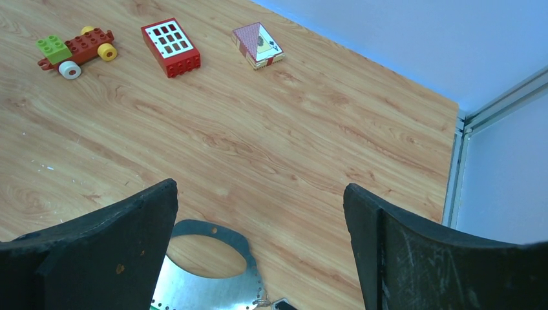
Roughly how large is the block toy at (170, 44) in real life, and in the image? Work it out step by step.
Real size ~ 10.3 cm
Edge pixels: (156, 22), (187, 71)
Apparent size = sqrt((187 - 156)**2 + (71 - 22)**2) = 58 px
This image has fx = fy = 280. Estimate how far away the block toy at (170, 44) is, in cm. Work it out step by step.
Depth = focal length * real size / apparent size = 280 * 10.3 / 58 = 49.7 cm
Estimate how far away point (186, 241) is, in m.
0.382
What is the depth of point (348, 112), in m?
0.528
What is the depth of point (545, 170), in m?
0.411
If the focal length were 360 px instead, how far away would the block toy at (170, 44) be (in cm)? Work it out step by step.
Depth = focal length * real size / apparent size = 360 * 10.3 / 58 = 63.9 cm
